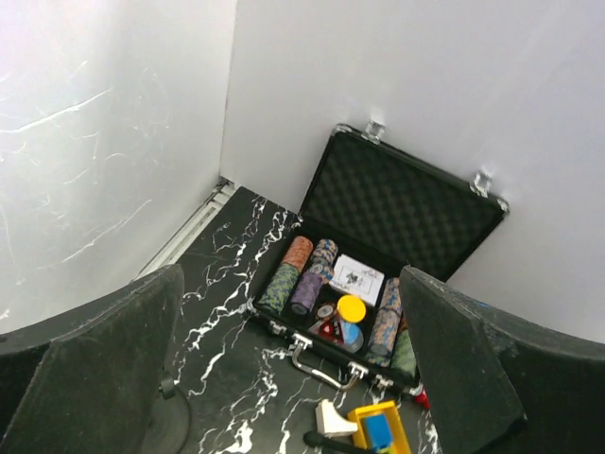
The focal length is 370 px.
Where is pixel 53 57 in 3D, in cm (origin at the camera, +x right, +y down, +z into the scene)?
(-20.4, -14.5, 30.8)

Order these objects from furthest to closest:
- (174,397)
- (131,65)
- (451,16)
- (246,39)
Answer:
(246,39), (174,397), (451,16), (131,65)

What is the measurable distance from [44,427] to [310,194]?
0.620 metres

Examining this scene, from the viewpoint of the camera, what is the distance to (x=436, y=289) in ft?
0.376

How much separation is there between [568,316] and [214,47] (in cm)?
75.9

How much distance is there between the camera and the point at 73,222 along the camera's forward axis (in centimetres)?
42.7

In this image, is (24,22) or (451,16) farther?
(451,16)

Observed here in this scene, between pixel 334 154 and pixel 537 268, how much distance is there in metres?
0.400

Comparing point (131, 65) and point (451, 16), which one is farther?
point (451, 16)

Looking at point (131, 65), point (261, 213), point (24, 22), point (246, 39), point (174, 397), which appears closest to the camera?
point (24, 22)

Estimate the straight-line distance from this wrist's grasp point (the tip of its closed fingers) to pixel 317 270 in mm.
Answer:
501

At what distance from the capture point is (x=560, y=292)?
25.29 inches

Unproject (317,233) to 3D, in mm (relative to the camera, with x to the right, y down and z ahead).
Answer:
(41, 6, 703)

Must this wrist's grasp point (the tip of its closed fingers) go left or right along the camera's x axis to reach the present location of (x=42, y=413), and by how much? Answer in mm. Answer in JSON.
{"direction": "left", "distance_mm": 45}

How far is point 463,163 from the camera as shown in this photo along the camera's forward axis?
1.839 feet

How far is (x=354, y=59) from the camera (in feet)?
1.729

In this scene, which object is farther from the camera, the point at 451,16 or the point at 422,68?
the point at 422,68

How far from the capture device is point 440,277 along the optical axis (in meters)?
0.691

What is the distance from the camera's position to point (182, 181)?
2.101ft

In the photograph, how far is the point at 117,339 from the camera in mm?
95

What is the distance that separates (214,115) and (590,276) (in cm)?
68.2

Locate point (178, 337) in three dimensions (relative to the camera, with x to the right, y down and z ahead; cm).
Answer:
(-17.8, 16.2, 55.9)

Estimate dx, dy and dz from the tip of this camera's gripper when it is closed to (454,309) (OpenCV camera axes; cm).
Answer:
(4.5, 0.3, -4.9)

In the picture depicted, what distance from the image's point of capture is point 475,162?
552 mm

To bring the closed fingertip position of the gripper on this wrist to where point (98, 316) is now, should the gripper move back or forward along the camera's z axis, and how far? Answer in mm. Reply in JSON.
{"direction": "back", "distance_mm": 58}

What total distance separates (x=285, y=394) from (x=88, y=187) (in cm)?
38.8
